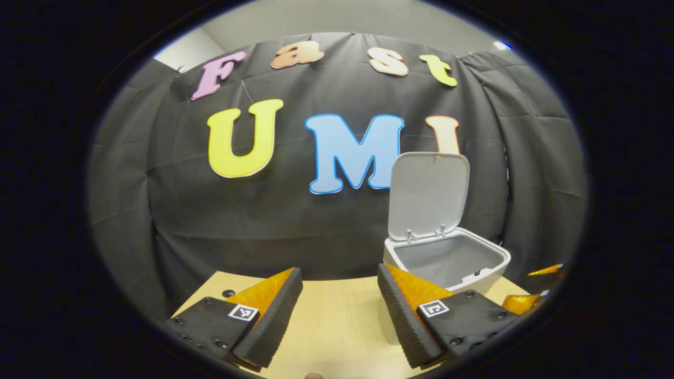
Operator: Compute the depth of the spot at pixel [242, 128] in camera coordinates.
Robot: 60.0 cm
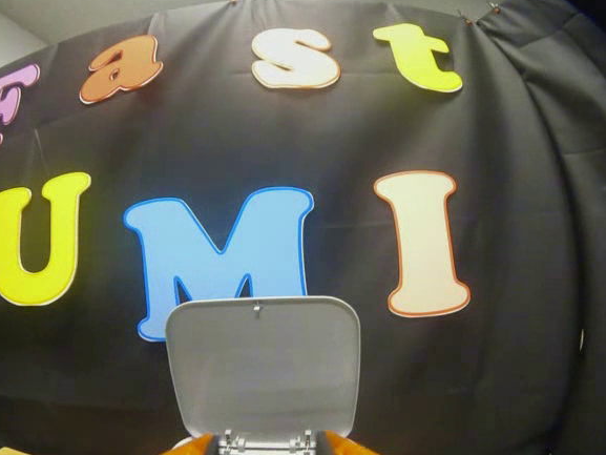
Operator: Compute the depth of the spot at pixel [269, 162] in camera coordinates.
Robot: 59.7 cm
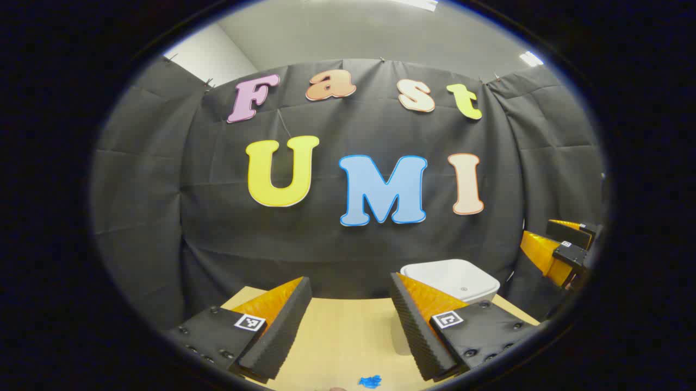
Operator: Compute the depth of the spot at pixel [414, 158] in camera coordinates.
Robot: 77.8 cm
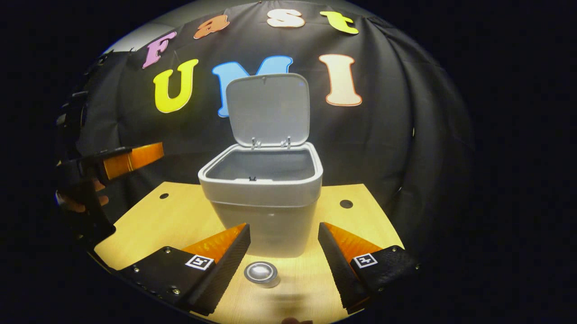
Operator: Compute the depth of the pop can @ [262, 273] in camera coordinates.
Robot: 17.8 cm
